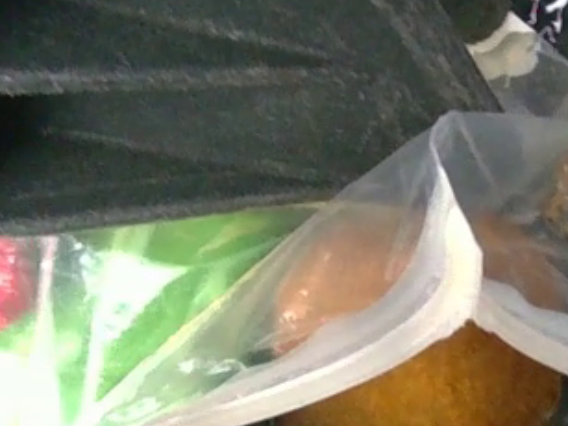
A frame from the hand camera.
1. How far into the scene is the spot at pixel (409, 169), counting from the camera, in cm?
It's about 10.6 centimetres away.
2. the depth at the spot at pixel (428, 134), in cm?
I'd say 10.4 centimetres.
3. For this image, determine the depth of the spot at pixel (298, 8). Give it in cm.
Depth: 9.2 centimetres.
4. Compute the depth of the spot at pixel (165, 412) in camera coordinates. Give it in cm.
It's 11.8 centimetres away.
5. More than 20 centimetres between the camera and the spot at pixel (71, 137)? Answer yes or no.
no
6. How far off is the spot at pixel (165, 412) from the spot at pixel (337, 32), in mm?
59 millimetres or so.
